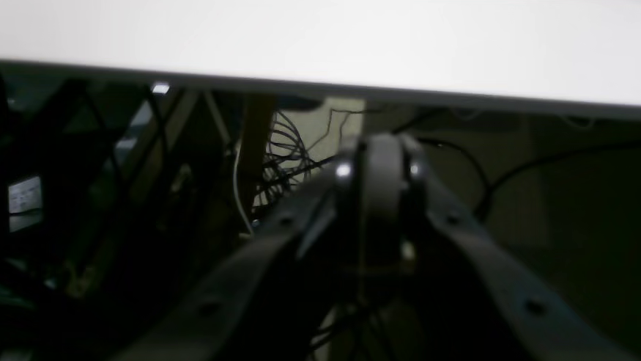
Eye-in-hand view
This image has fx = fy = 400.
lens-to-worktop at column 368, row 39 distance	17.4 cm
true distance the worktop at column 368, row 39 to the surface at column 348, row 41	0.9 cm
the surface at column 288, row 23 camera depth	18.6 cm
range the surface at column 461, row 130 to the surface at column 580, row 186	32.9 cm
